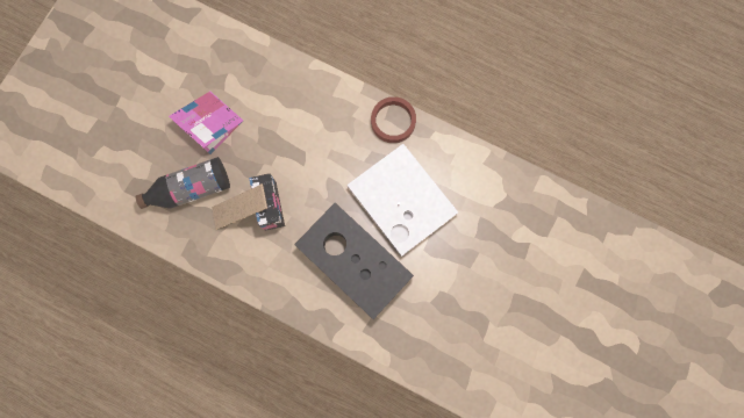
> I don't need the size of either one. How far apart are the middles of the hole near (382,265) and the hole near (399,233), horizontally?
Around 7.6 centimetres.
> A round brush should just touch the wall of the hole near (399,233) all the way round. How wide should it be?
Around 3.8 centimetres.
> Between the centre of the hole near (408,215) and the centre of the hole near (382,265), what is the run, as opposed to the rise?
Around 11.7 centimetres.
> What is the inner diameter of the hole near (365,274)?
Around 2.3 centimetres.
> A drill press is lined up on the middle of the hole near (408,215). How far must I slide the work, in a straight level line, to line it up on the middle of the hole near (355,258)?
Around 14.0 centimetres.
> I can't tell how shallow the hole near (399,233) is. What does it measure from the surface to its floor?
Around 1.6 centimetres.
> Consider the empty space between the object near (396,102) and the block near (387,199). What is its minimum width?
Around 1.2 centimetres.
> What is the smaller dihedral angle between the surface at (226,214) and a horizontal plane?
Around 38 degrees.
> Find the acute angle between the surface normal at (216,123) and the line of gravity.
Around 27 degrees.
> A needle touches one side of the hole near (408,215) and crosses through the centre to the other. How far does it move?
Around 2.1 centimetres.
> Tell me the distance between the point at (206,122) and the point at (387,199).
Around 41.3 centimetres.
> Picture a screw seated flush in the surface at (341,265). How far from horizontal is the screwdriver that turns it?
Around 90 degrees.
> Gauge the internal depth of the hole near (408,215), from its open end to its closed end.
Around 2.4 centimetres.
